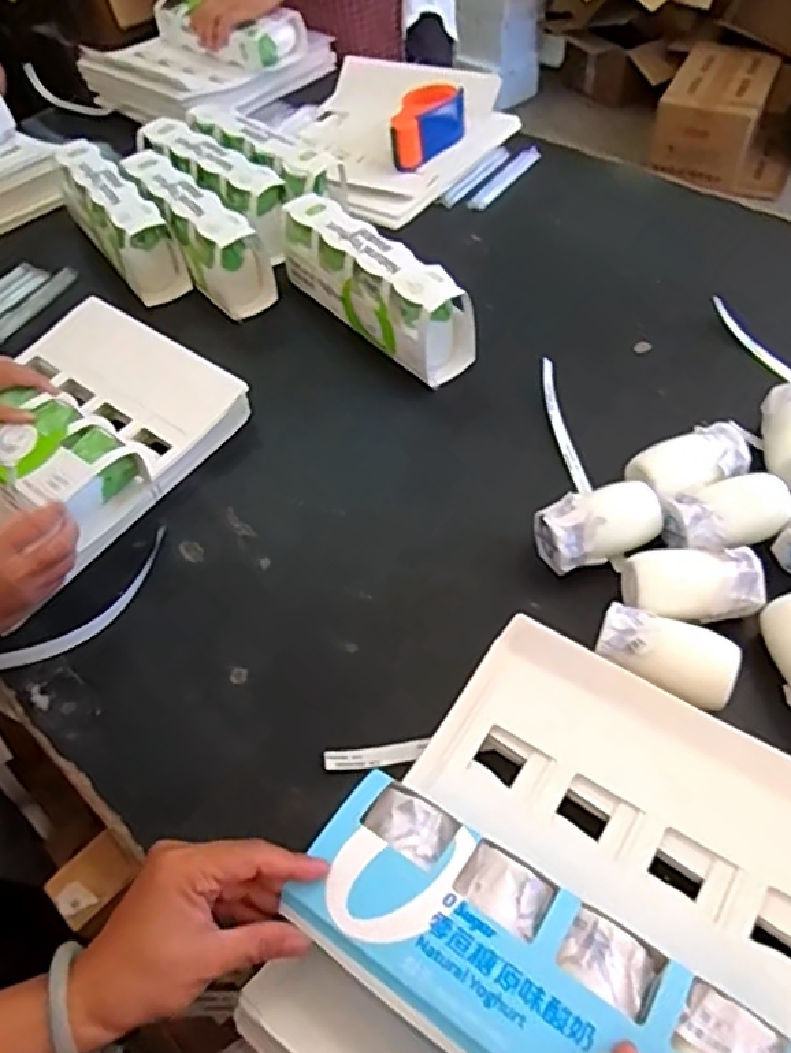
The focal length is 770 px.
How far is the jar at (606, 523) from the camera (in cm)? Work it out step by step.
Endpoints: (534, 543), (662, 507)
True size ~ 11.1 cm
Apparent size = sqrt((662 - 534)**2 + (543 - 507)**2) = 133 px
Distance = focal length * true size / apparent size = 770 * 11.1 / 133 = 64.3 cm
